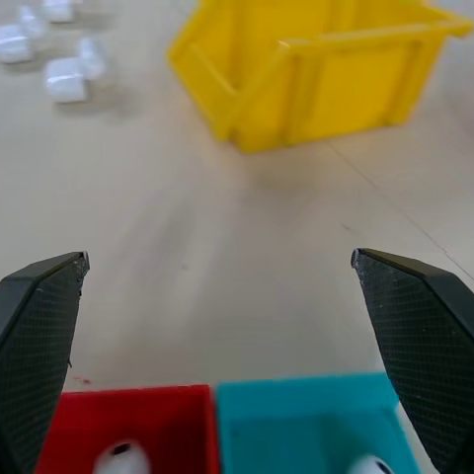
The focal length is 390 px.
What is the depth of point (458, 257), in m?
0.231
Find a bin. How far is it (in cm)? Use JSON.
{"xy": [317, 69], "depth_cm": 23.9}
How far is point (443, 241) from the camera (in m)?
0.240
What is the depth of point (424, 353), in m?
0.072
